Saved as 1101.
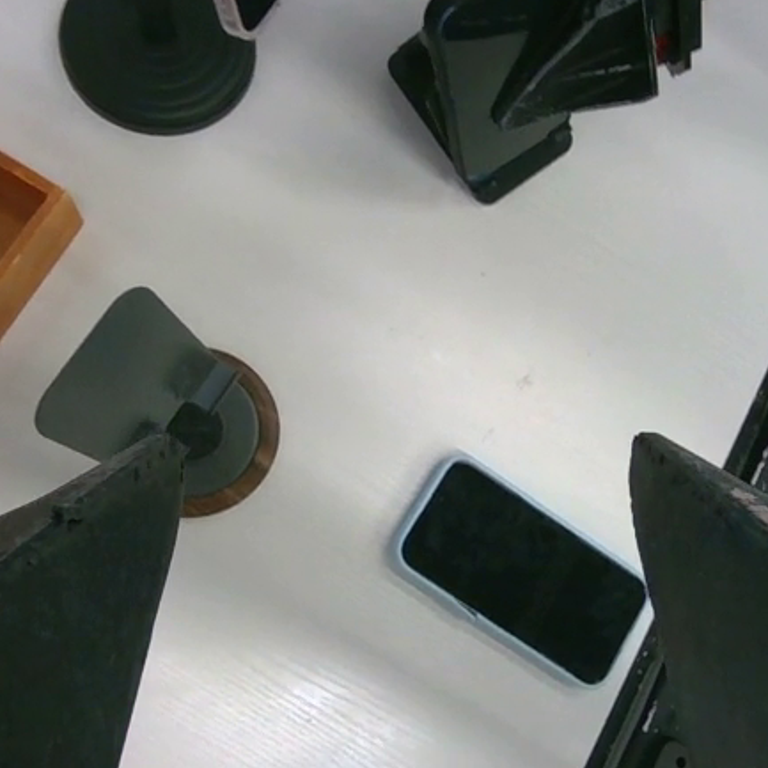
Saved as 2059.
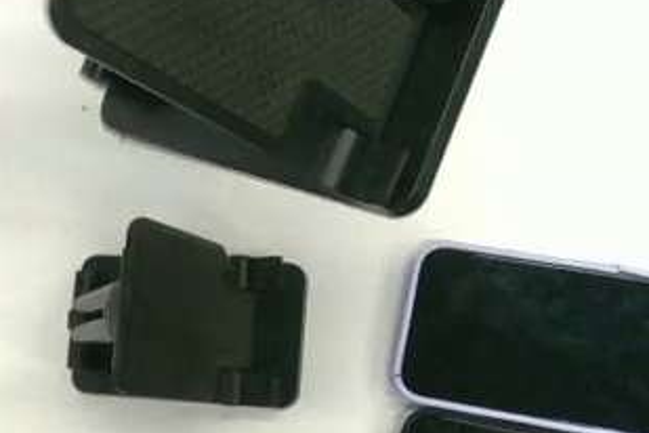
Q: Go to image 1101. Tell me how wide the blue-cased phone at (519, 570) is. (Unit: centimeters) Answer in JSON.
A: {"result_cm": 7.6}
